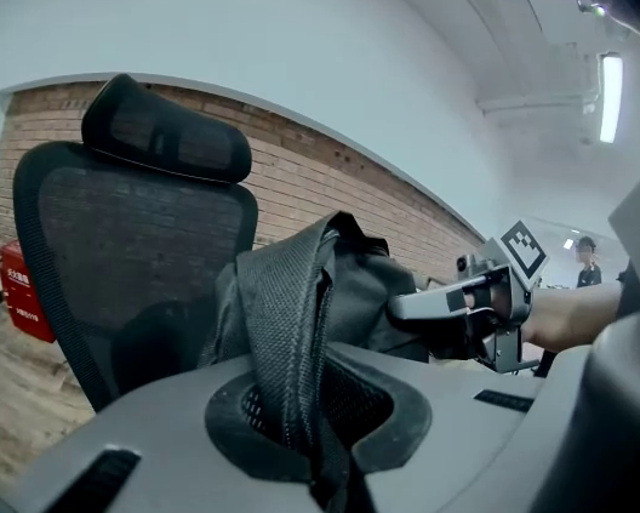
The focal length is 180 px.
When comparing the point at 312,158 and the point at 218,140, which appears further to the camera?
the point at 312,158

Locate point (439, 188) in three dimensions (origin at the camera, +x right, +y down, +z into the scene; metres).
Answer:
(0.967, -0.541, 1.298)

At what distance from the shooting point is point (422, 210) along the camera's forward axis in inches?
56.75

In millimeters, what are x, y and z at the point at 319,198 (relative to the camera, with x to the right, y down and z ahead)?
(-1, -333, 1016)

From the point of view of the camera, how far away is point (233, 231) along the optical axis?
17.44 inches

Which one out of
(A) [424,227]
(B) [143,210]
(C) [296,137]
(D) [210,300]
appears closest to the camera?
(B) [143,210]

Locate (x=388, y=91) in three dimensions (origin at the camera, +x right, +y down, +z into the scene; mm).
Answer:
(435, -1000, 860)

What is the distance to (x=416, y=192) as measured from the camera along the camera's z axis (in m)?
1.351

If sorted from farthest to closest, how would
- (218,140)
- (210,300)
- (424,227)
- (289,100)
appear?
(424,227), (289,100), (210,300), (218,140)

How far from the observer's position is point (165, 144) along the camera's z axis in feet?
0.782

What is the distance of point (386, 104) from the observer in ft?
2.894

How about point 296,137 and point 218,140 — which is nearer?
point 218,140

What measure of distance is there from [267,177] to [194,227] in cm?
62.0

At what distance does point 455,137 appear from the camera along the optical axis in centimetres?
123.7

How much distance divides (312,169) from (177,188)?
777 mm

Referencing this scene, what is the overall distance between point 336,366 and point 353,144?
1080 mm

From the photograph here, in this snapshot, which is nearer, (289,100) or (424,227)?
(289,100)

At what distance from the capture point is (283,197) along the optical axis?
3.035 feet

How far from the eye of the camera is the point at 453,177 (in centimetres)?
135.3

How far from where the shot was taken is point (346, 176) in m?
1.048

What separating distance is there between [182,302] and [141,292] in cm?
9.0

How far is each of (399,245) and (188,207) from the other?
1.429 meters

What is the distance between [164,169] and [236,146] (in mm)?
174
